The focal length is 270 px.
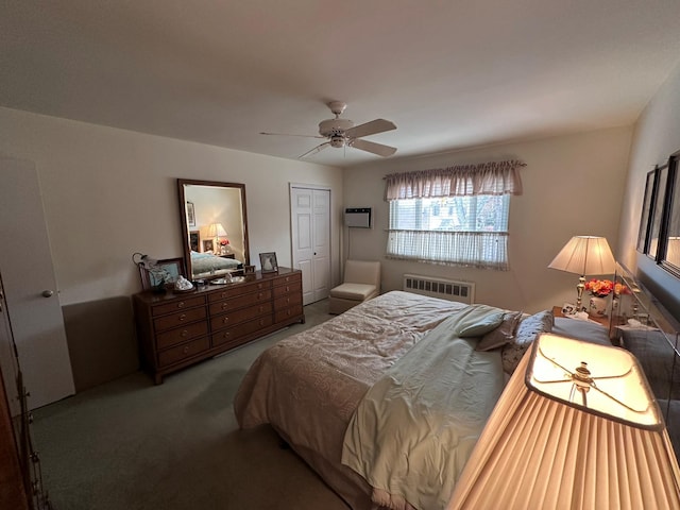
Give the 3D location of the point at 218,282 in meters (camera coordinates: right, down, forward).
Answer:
(-1.42, 0.32, 3.18)

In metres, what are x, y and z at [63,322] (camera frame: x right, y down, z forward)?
(-2.38, 0.58, 2.34)

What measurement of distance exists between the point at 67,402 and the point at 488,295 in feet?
15.1

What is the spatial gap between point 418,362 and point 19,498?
1.59 metres

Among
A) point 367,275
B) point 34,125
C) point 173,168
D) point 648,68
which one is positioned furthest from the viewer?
point 367,275

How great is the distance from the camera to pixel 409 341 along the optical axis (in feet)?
6.50

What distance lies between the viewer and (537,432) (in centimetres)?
45

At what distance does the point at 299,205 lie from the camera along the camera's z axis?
14.3 feet

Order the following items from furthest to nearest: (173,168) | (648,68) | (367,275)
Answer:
(367,275), (173,168), (648,68)

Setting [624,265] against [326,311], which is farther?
[326,311]

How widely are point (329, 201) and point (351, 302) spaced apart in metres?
1.87

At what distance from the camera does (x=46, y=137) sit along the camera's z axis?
87.1 inches

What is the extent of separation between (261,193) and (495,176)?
308 cm

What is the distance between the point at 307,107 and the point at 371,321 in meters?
1.83

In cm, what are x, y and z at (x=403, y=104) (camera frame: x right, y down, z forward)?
(50, -119, 215)

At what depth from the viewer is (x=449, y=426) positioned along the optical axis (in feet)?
3.90

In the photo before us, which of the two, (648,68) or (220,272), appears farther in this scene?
(220,272)

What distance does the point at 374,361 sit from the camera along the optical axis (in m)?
1.72

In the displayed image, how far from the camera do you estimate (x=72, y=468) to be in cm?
172

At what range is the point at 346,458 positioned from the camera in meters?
1.32

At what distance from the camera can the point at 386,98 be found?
80.2 inches

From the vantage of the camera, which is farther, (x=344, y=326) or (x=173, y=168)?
(x=173, y=168)

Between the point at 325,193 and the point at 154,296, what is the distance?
9.90 ft
